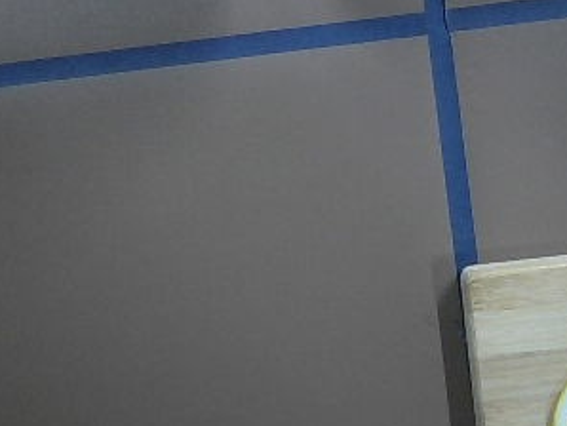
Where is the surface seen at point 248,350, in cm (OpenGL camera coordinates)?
(-1.5, -5.9, -39.0)

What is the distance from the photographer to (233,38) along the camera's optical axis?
0.38 metres

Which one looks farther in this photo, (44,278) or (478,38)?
(44,278)

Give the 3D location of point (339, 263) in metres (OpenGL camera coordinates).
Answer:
(0.024, -0.022, -0.383)

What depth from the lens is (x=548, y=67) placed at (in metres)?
0.37

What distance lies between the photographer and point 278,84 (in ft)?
1.25

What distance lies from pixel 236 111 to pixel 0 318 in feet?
0.44

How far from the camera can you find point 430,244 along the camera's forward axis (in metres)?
0.38

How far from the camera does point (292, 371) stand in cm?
38.8

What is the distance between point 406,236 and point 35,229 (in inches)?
6.28

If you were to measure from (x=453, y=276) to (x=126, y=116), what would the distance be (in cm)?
15.7

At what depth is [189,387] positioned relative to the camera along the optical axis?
39.3cm

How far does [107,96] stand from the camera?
389mm

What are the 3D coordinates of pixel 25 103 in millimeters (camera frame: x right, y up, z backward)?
(-110, 47, -393)

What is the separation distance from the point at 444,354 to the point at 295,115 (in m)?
0.12

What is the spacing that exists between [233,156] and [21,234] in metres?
0.10

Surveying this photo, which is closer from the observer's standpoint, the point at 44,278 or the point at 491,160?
the point at 491,160

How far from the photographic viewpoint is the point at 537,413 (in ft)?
1.19

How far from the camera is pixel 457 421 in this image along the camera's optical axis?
38.1 cm

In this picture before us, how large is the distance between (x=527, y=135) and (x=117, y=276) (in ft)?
0.61
